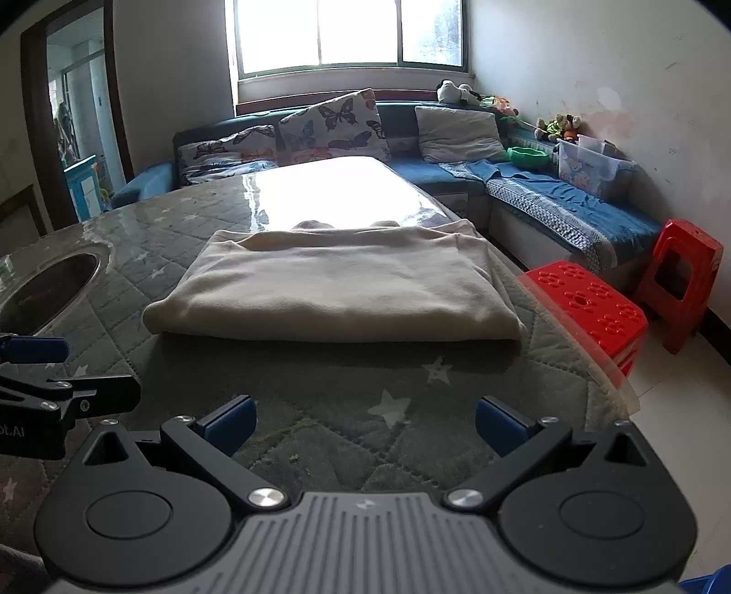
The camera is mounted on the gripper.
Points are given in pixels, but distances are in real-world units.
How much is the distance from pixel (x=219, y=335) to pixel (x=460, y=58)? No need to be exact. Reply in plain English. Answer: It comes to 3412 mm.
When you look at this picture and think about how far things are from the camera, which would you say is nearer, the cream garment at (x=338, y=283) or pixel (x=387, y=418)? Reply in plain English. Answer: Pixel (x=387, y=418) is closer to the camera.
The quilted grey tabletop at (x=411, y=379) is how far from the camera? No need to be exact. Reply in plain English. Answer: Depth: 212 mm.
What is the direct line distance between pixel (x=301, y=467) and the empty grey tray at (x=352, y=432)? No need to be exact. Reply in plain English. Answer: I can't find the empty grey tray in this picture.
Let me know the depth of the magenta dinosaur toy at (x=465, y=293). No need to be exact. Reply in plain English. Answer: I'd need a view that shows the magenta dinosaur toy, and this one doesn't.
